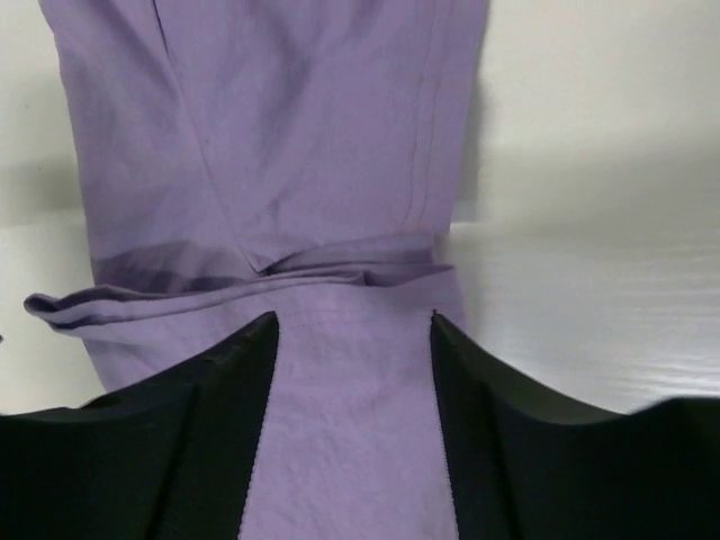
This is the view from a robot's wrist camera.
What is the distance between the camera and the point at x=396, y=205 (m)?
0.182
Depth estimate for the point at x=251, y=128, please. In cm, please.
20.1
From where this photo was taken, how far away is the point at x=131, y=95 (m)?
0.233
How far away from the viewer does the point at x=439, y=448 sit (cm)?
20.3
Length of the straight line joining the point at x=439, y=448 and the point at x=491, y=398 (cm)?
13.7
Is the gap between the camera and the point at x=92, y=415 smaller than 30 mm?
no
